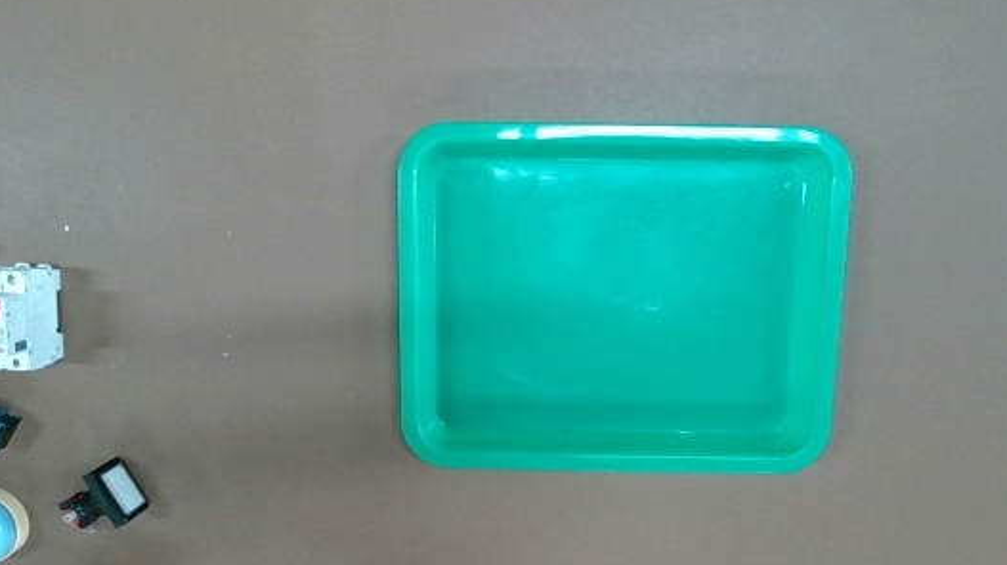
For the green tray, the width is 330 millimetres.
